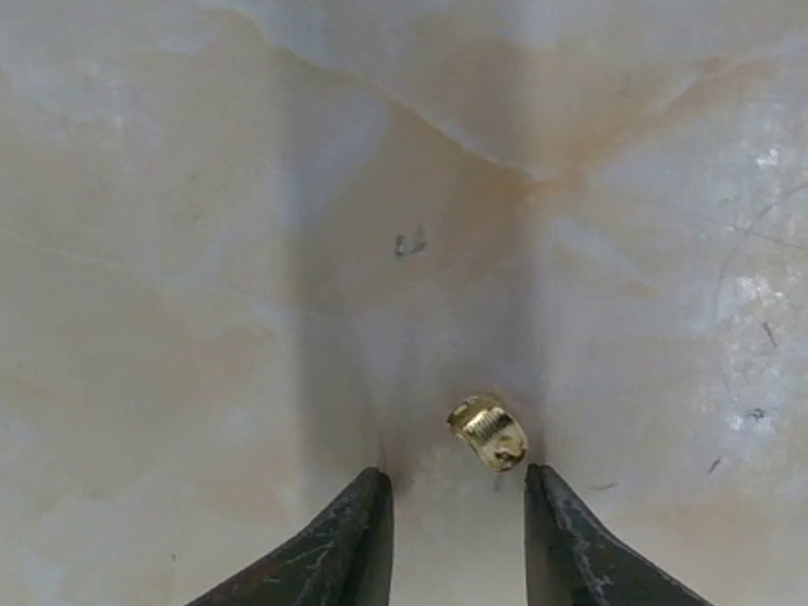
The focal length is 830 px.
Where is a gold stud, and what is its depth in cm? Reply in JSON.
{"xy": [481, 420], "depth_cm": 14.4}
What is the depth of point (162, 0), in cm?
11.7
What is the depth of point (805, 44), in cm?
11.6
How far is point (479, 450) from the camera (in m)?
0.147
